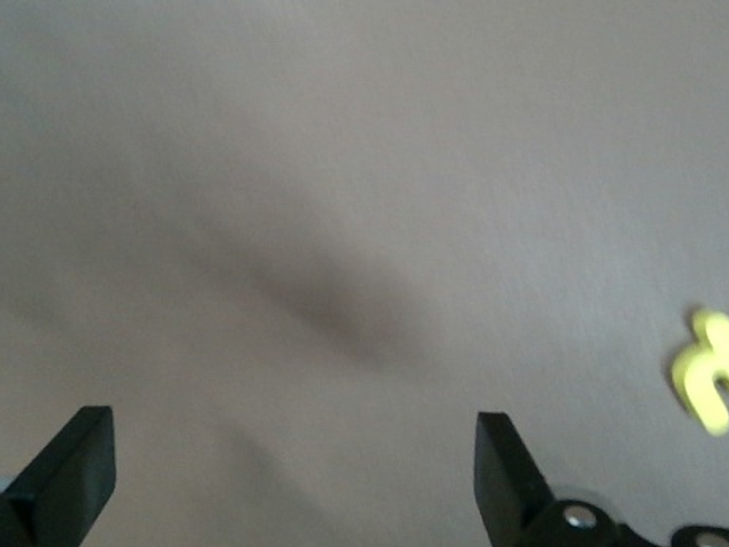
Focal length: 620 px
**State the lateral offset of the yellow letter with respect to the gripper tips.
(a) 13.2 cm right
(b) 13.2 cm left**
(a)

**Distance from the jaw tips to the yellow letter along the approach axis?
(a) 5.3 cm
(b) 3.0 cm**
(b)

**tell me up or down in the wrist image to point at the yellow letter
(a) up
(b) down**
(a)

